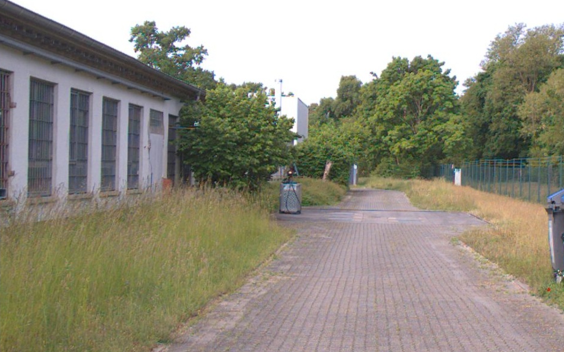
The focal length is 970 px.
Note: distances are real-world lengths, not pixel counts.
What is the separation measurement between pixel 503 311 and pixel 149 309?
4205mm

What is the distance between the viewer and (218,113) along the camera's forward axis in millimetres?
32364

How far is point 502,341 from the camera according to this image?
9286 millimetres

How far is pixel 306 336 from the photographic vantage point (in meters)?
9.82

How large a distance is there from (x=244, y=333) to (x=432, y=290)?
4739mm

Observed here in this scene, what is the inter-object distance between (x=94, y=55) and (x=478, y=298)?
12194 mm

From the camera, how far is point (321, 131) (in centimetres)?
7704

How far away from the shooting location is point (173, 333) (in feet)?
30.4

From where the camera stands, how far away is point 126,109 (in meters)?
26.3

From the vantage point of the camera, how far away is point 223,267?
14885 millimetres

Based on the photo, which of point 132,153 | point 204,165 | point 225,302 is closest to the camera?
point 225,302

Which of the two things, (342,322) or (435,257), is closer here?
(342,322)

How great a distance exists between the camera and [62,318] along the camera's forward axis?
349 inches

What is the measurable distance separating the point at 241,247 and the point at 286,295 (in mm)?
5119

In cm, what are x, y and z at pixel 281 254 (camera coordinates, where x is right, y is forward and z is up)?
(0, 2009, -154)

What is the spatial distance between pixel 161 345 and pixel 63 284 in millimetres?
1005

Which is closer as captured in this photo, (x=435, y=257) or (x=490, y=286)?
(x=490, y=286)

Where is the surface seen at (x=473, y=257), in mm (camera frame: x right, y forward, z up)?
(3990, 20090, -1633)

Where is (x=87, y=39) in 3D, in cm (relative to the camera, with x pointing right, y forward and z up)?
(-394, 2057, 268)

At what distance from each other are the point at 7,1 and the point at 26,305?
370 inches

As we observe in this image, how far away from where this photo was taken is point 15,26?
17.8 metres

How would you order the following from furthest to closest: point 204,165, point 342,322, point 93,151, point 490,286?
point 204,165
point 93,151
point 490,286
point 342,322

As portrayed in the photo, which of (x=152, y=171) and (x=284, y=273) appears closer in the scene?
(x=284, y=273)
